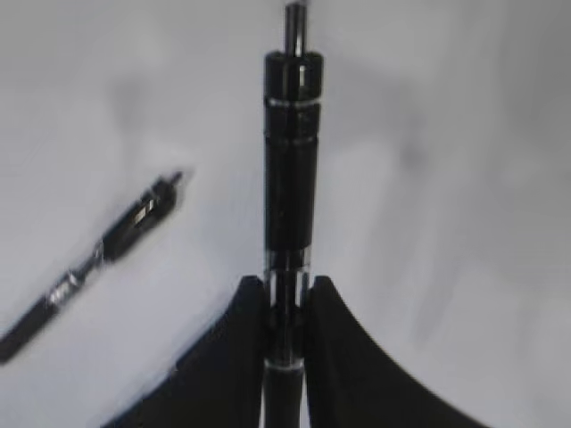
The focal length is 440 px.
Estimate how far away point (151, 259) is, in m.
0.229
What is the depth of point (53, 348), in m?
0.233
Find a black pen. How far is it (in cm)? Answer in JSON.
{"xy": [289, 160], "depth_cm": 9.1}
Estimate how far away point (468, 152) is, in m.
0.219
